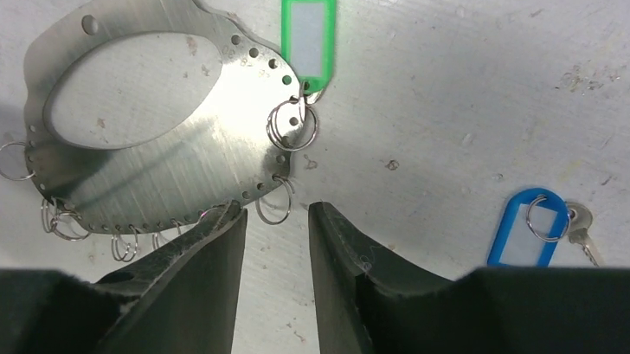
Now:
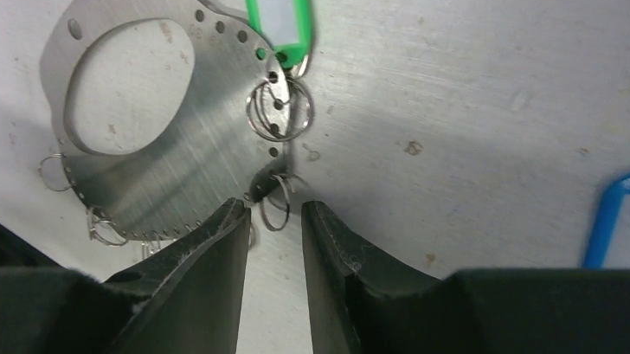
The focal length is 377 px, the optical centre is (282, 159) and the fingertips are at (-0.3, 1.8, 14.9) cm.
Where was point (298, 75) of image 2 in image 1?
[313, 101]
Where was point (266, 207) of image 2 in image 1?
[261, 205]
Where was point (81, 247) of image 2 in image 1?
[19, 242]
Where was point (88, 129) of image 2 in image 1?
[70, 120]
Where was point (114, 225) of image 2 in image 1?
[79, 218]
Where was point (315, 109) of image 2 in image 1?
[321, 129]
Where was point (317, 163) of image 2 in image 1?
[313, 170]
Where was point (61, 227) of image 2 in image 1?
out of view
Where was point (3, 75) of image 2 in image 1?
out of view
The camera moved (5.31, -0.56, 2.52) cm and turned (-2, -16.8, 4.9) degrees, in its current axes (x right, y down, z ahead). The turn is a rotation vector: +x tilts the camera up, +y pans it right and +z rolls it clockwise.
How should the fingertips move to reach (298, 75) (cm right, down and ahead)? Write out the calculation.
In image 1: (313, 101)
Lens distortion: small
Without the rotation = (313, 101) rotated by (2, 16.8, -4.9) degrees = (425, 75)
Parallax in x = 425 - 298 = 127 px
Pixels from centre = 425 - 282 = 143 px
Depth = (focal length · move right - pixels from centre · move ahead) / parallax = (377 · 5.31 - 143 · 2.52) / 127 = (2001.87 - 360.36) / 127 = 1641.51 / 127 = 12.9 cm
Right of the camera = (x - centre x) · depth / focal length = (298 - 282) · 12.9 / 377 = 0.5 cm
Down from the camera = (y - centre y) · depth / focal length = (75 - 159) · 12.9 / 377 = -2.9 cm
From the fingertips = (right, down, depth) - fingertips = (0.5, -2.9, 12.9) - (-0.3, 1.8, 14.9) = (0.8, -4.7, -2.0) cm
Would the fingertips close on that exact spot? no
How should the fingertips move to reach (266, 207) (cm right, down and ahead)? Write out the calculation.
In image 1: (261, 205)
Lens distortion: small
Without the rotation = (261, 205) rotated by (2, 16.8, -4.9) degrees = (377, 190)
Parallax in x = 377 - 266 = 111 px
Pixels from centre = 377 - 282 = 95 px
Depth = (focal length · move right - pixels from centre · move ahead) / parallax = (377 · 5.31 - 95 · 2.52) / 111 = (2001.87 - 239.4) / 111 = 1762.47 / 111 = 15.9 cm
Right of the camera = (x - centre x) · depth / focal length = (266 - 282) · 15.9 / 377 = -0.7 cm
Down from the camera = (y - centre y) · depth / focal length = (207 - 159) · 15.9 / 377 = 2.0 cm
From the fingertips = (right, down, depth) - fingertips = (-0.7, 2.0, 15.9) - (-0.3, 1.8, 14.9) = (-0.4, 0.2, 1.0) cm
Would the fingertips close on that exact spot? yes
